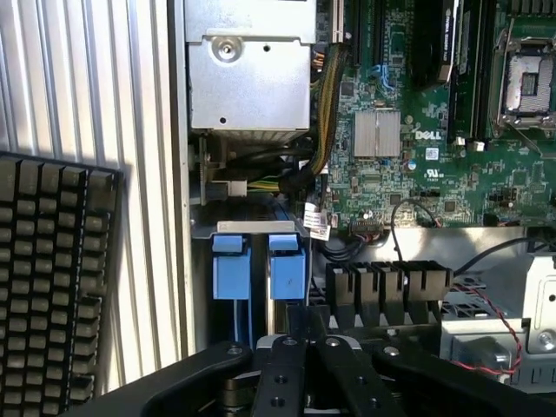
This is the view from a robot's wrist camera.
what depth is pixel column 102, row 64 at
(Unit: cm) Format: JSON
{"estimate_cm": 32.9}

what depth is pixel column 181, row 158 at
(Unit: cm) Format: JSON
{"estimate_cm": 17.7}

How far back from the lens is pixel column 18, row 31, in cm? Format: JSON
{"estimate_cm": 31.9}

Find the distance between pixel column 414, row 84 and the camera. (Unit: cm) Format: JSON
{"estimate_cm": 30.4}

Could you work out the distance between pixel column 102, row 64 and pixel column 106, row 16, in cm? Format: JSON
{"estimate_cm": 4.5}

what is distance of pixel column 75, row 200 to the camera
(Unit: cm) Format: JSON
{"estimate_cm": 30.9}

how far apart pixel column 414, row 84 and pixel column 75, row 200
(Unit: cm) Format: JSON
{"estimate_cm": 32.4}

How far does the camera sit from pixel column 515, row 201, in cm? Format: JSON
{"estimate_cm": 35.3}

